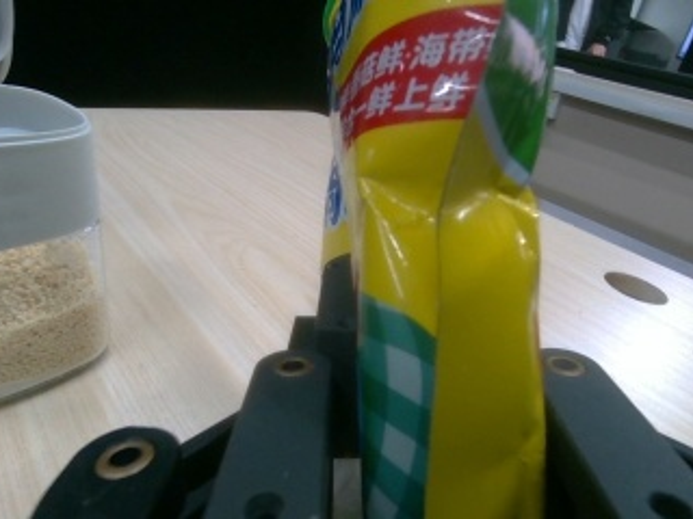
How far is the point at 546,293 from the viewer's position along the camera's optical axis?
1.128ft

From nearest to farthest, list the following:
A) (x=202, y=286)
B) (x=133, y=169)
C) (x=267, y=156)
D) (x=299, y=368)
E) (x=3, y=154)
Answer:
(x=299, y=368) → (x=3, y=154) → (x=202, y=286) → (x=133, y=169) → (x=267, y=156)

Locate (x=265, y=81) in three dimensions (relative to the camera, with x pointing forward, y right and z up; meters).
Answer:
(0.873, -0.150, 0.331)

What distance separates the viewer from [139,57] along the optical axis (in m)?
0.712

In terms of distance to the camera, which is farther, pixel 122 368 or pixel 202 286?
pixel 202 286

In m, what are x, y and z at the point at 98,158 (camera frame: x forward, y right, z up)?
(0.423, -0.221, 0.090)

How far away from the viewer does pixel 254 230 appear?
351 millimetres

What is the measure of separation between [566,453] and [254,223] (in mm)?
322

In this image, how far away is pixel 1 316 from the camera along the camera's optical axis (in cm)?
17.1

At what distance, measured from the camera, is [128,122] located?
534mm

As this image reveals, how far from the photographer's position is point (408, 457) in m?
0.060

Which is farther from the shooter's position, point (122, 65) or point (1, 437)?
point (122, 65)

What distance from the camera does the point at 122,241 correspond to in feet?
1.006

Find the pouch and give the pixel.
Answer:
(434, 249)

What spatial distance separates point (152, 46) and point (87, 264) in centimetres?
65.1

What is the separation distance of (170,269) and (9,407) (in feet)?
0.391

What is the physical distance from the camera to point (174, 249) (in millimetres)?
307

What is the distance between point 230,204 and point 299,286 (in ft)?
0.421
